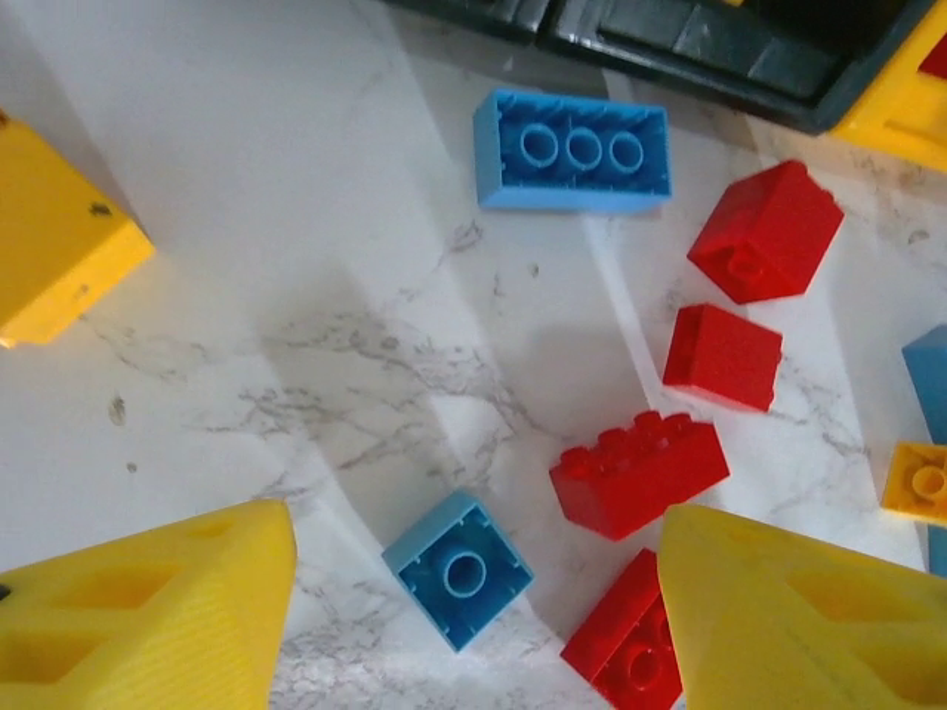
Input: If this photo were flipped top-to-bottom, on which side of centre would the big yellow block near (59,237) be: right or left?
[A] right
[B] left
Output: [B] left
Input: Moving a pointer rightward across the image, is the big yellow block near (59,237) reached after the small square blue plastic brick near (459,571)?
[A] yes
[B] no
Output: [B] no
